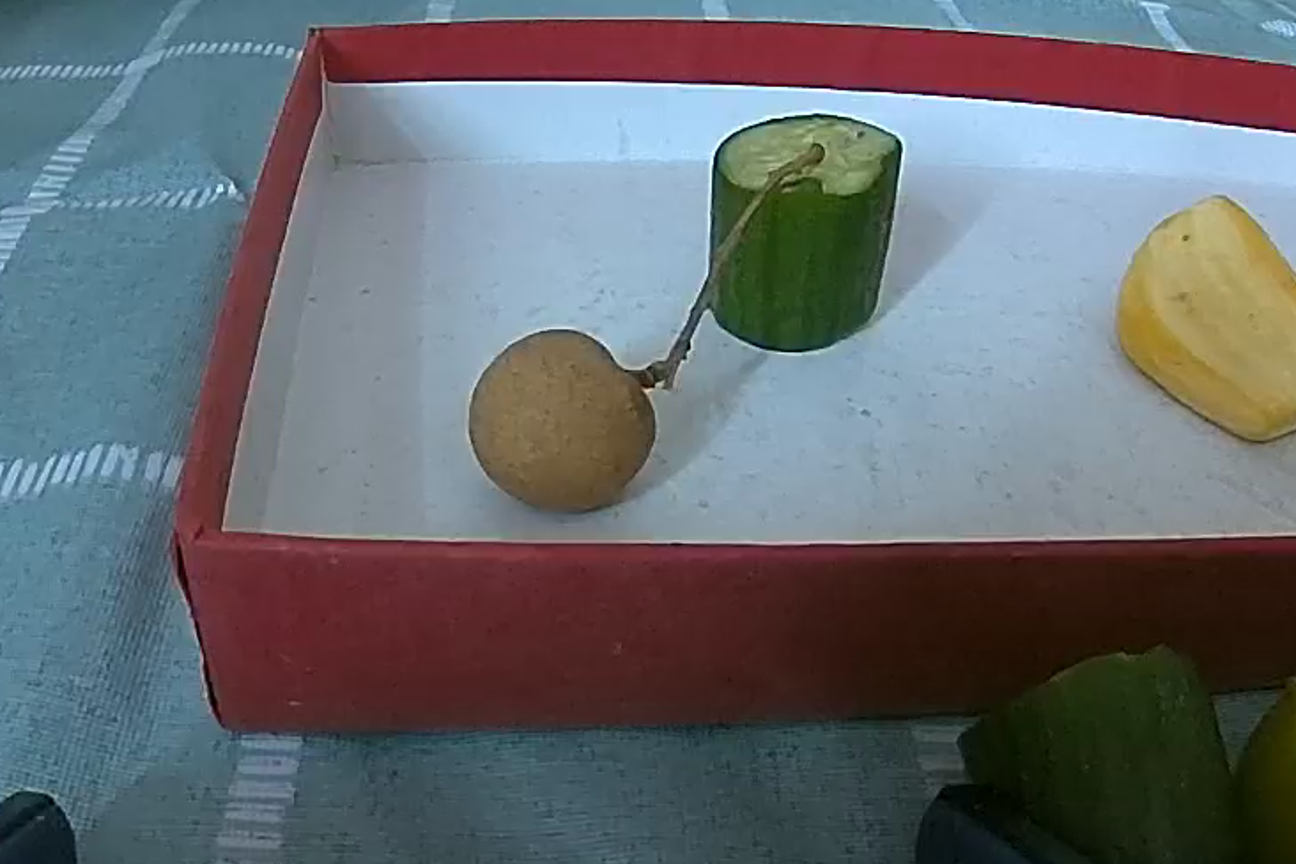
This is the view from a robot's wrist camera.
If the image were rotated 180 degrees, which side would the red box near (310, 629) be on, left or right? right
To move the red box near (310, 629) farther from the middle of the picture, which way would it have to go, right or left? left
